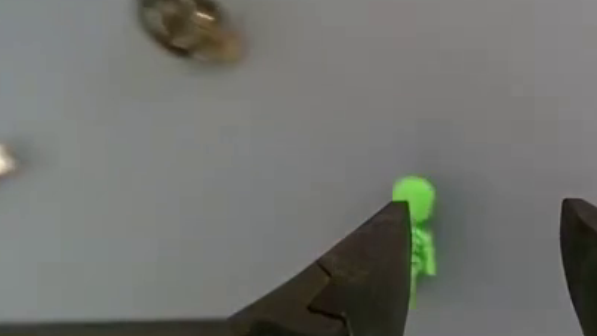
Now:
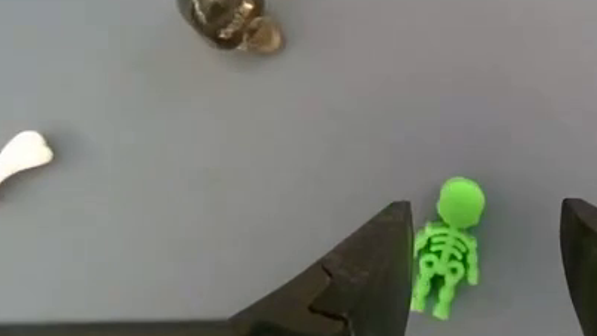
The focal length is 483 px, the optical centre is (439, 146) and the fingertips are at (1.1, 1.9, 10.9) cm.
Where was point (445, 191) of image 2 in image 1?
[397, 189]
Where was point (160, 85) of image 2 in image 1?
[119, 93]
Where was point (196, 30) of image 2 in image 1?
[151, 39]
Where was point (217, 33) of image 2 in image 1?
[173, 42]
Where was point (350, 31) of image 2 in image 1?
[309, 38]
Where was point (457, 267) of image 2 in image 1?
[416, 259]
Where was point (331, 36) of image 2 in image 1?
[290, 43]
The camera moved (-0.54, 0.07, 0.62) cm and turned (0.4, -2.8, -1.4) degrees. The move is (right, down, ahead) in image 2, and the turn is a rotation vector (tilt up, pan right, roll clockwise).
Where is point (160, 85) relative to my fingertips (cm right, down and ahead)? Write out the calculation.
Same point in image 1: (119, 93)
Lens distortion: small
With the camera's turn undone = (119, 93) rotated by (-0.4, 2.8, 1.4) degrees = (153, 91)
Parallax in x = 153 - 160 = -7 px, too small to triangulate
Estimated depth ~ 12.6 cm
Right of the camera = (x - centre x) * depth / focal length = (160 - 439) * 12.6 / 483 = -7.3 cm
Down from the camera = (y - centre y) * depth / focal length = (85 - 146) * 12.6 / 483 = -1.6 cm
From the fingertips = (right, down, depth) - fingertips = (-7.3, -1.6, 12.6) - (1.1, 1.9, 10.9) = (-8.4, -3.5, 1.7) cm
Between the fingers? no
